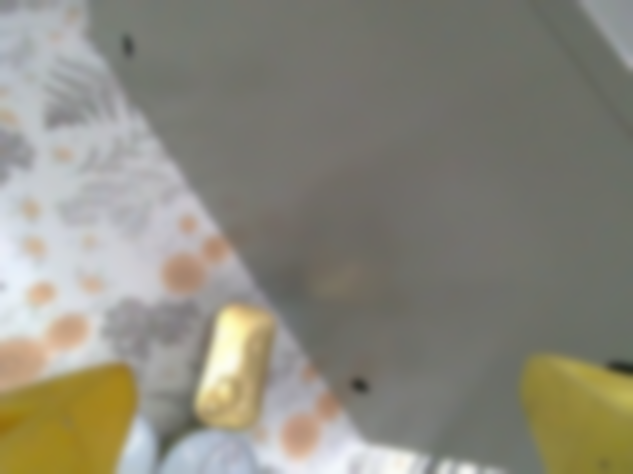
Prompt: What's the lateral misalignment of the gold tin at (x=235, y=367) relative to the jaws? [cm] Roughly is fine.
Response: left by 7

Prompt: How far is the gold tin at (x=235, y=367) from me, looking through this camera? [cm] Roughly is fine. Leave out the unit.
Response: 32

